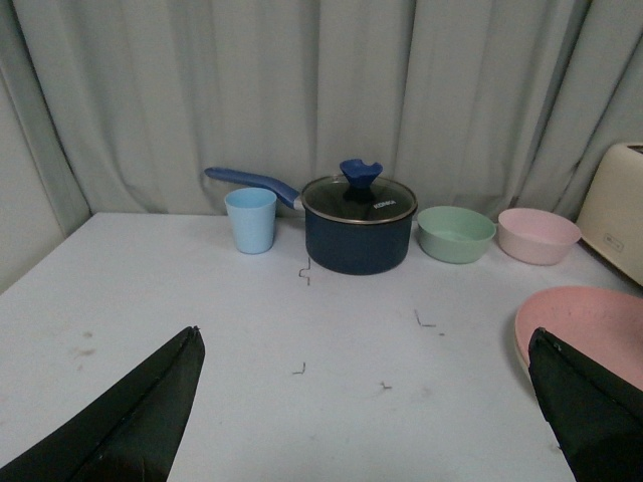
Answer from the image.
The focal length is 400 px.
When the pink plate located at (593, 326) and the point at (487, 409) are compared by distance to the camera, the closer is the point at (487, 409).
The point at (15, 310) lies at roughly 19.9 in from the camera.
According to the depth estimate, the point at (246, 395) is 15.7 in from the camera.
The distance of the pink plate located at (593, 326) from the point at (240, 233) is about 18.8 in.
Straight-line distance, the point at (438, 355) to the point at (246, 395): 8.4 in.
